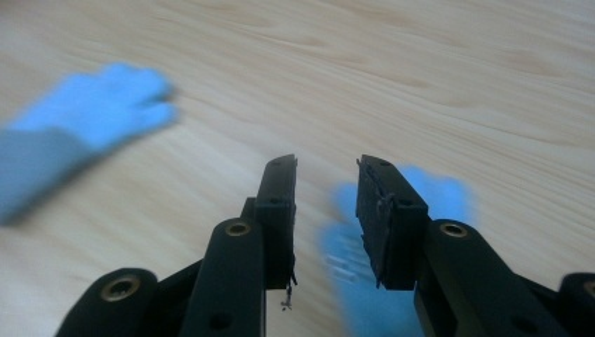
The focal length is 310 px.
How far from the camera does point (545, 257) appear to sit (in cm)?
15.8

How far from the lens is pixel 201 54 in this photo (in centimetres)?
23.7

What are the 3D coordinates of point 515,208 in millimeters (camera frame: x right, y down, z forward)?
(124, 23, 172)

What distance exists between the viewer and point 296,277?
154 mm

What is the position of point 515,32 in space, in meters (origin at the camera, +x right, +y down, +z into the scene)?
(0.182, -0.112, 0.251)

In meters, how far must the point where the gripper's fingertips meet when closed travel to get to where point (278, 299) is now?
0.070

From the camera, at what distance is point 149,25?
10.00 inches

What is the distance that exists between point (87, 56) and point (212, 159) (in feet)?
0.474

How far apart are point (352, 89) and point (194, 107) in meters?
0.112

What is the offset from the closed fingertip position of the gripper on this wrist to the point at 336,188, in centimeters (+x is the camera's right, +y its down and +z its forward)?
(1.4, 0.6, 6.5)

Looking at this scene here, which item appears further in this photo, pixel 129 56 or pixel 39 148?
pixel 129 56

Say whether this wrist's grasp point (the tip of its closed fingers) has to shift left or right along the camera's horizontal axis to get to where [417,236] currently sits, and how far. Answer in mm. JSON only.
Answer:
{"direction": "right", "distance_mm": 20}

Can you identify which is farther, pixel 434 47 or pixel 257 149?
pixel 434 47

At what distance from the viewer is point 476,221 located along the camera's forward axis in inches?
6.63

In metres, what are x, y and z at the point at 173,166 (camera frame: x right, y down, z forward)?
(-0.075, -0.001, 0.186)

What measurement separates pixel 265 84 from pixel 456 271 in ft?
0.616

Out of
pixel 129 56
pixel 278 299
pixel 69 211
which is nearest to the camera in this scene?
pixel 278 299

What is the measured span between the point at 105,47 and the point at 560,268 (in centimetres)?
33.4

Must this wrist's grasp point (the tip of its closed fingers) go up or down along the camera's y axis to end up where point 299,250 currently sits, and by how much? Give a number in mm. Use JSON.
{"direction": "down", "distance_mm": 37}

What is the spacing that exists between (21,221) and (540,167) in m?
0.305

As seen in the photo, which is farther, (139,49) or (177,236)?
(139,49)

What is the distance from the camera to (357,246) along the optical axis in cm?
15.3

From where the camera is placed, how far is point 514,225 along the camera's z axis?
6.58 inches

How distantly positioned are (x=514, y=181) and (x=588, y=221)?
0.041 m

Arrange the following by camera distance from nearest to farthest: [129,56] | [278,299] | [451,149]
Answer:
[278,299] → [451,149] → [129,56]

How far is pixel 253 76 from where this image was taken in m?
0.224

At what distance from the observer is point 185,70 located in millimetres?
227
